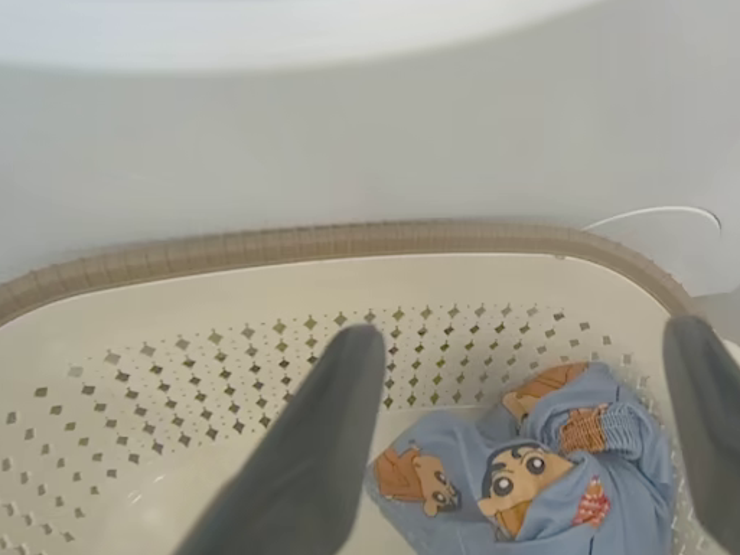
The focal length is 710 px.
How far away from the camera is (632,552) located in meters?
0.268

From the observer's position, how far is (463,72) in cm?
22.1

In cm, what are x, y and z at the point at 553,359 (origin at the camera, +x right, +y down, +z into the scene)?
(9.0, 4.2, 34.2)

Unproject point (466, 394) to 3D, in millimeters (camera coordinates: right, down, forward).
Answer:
(50, 61, 364)

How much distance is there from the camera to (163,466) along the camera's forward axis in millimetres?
362

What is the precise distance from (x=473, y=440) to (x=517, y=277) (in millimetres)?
72

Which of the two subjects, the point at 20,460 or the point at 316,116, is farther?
the point at 20,460

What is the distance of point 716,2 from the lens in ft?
0.670

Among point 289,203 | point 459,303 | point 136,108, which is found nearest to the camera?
point 136,108

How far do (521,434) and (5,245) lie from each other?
8.09 inches

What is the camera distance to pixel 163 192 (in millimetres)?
255

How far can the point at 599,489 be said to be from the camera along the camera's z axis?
10.50 inches

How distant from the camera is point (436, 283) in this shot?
0.307 meters

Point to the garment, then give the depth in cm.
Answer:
(545, 518), 26.6 cm

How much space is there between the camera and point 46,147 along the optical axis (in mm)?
231

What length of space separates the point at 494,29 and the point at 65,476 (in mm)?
243

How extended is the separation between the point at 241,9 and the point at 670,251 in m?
0.247

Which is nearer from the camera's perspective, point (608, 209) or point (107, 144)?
point (107, 144)
